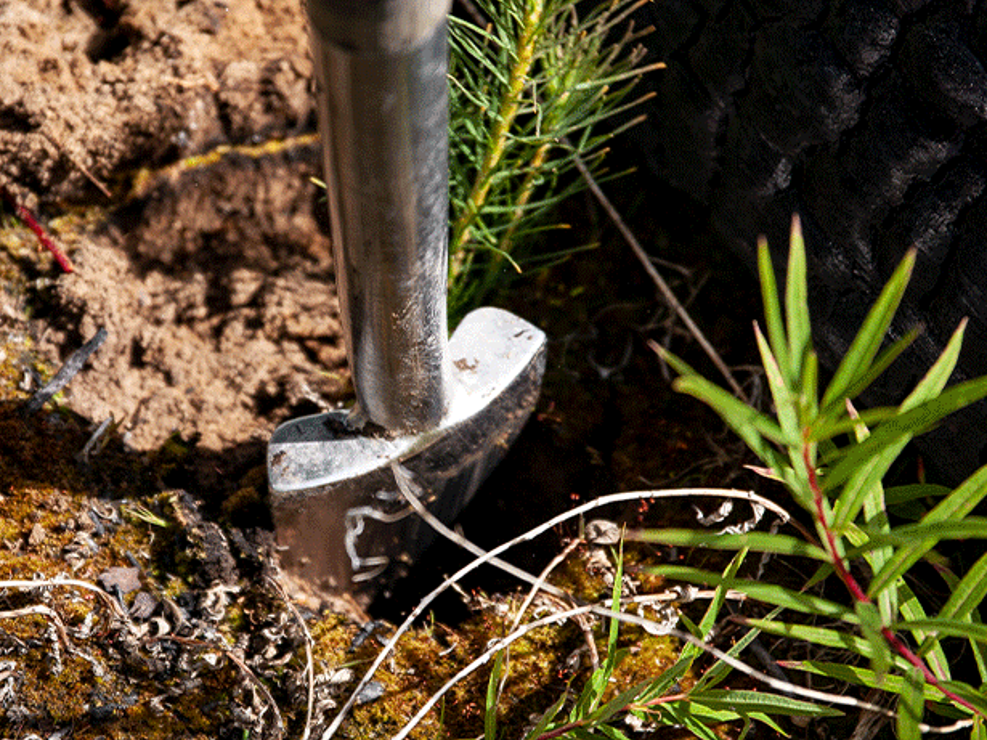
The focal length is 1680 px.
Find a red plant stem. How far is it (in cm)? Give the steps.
Pixel: (857, 586)
Edge pixels: (803, 442), (970, 715)
Apparent span = sqrt((970 - 803)**2 + (715 - 442)**2) = 320 px
Physical span ~ 9.3 cm
Depth = focal length * physical span / apparent span = 1680 * 9.3 / 320 = 48.8 cm
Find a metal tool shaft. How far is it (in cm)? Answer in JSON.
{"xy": [389, 191], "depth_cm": 47.1}
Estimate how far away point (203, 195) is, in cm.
67.6
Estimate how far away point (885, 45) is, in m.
0.539
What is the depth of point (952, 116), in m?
0.528
